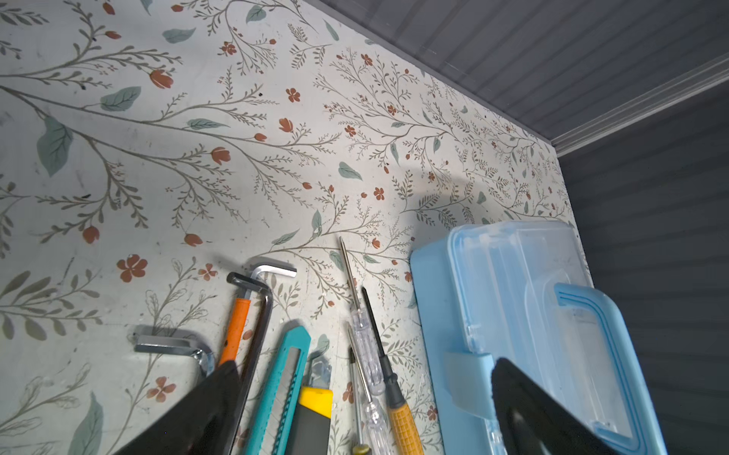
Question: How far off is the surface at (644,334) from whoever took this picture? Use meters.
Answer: Somewhere near 0.569 meters.

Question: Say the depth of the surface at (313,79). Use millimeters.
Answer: It's 307 millimeters away.

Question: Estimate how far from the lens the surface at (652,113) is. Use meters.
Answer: It's about 0.593 meters away.

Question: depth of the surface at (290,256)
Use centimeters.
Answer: It's 23.9 centimeters away.

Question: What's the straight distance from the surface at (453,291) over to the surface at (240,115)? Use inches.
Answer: Straight line: 10.4 inches.

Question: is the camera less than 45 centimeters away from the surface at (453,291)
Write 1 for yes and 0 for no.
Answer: 1

